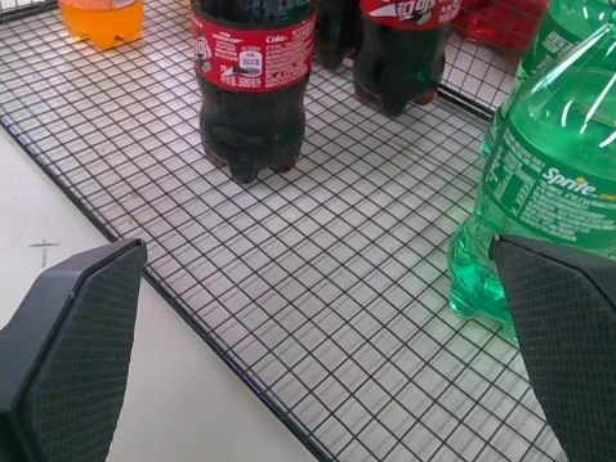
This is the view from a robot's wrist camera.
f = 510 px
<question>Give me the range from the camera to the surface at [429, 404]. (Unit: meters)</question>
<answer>The camera is 0.23m from the surface at [429, 404].</answer>
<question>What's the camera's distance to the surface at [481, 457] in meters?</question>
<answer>Looks like 0.21m.</answer>
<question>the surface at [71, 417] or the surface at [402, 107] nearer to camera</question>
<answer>The surface at [71, 417] is closer to the camera.</answer>
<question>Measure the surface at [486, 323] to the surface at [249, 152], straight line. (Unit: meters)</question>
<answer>Close to 0.15m.</answer>
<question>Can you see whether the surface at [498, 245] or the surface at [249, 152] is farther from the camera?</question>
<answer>The surface at [249, 152], by depth.</answer>
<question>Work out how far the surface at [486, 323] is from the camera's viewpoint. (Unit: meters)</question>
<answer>Looks like 0.26m.</answer>
